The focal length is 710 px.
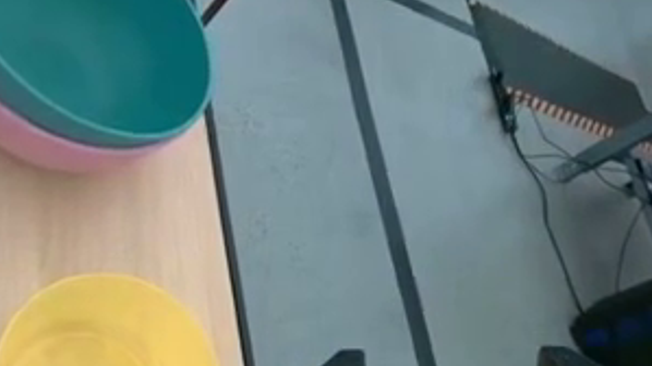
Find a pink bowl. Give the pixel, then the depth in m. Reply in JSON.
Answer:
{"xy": [3, 127], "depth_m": 0.376}

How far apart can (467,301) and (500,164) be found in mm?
658

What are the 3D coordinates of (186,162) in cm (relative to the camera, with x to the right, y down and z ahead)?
(-9.5, -1.3, 49.8)

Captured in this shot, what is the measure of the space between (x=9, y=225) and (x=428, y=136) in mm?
2000

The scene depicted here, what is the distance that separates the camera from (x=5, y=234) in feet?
1.308

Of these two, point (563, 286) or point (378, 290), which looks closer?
point (378, 290)

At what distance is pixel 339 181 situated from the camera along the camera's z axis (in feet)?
6.442

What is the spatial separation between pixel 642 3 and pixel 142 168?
4.610 metres

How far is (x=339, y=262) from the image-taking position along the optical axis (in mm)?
1821

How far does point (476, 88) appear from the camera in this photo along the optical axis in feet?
8.733

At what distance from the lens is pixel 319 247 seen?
180.4 cm

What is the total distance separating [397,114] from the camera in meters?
2.272

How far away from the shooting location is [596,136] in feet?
10.208

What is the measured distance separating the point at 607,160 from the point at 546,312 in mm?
736

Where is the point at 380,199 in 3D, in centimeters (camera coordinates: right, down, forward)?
(16.2, 5.0, 203.1)

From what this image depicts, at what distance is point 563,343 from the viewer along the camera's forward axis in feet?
7.422

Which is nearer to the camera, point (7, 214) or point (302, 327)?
point (7, 214)
